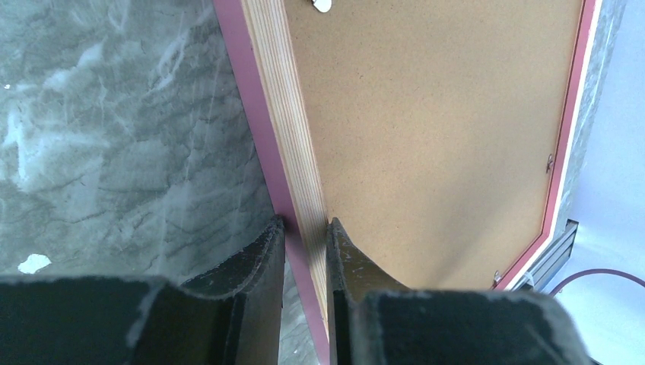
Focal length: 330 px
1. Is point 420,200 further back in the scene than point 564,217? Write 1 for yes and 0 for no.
0
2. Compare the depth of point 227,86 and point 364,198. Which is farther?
point 364,198
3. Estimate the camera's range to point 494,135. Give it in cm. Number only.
24.5
